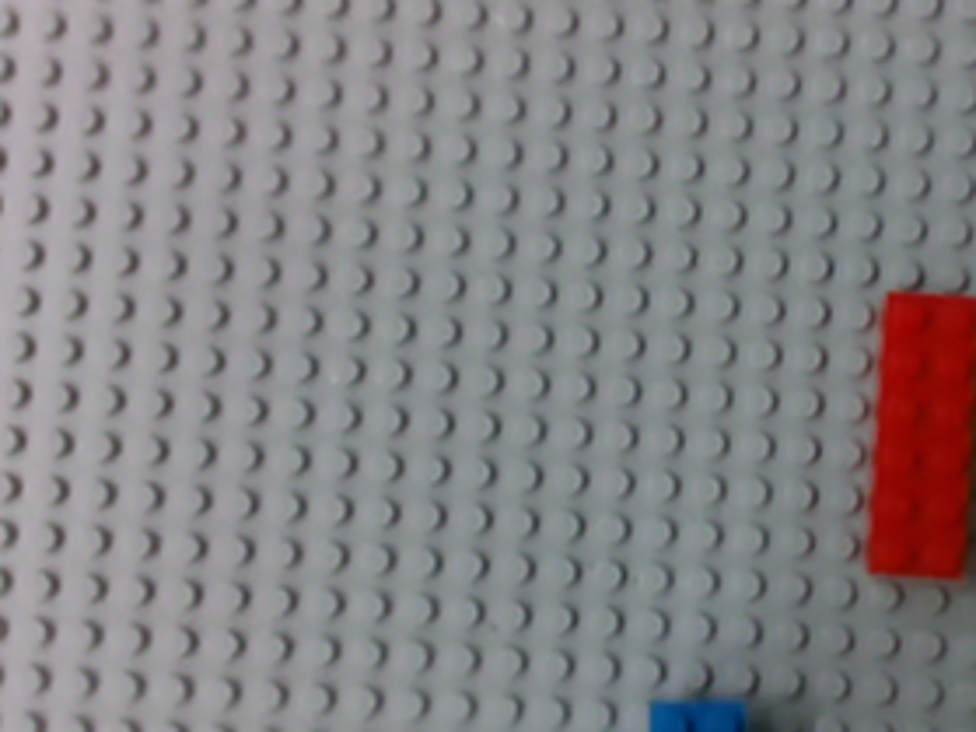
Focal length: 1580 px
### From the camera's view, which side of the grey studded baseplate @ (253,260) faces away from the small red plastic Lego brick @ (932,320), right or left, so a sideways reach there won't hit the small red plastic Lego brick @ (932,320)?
left

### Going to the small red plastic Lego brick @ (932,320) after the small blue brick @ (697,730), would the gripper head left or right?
right

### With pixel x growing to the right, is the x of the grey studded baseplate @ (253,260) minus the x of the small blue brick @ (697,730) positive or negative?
negative

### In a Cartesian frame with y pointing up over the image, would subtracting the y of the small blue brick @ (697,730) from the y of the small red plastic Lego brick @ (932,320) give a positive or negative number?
positive

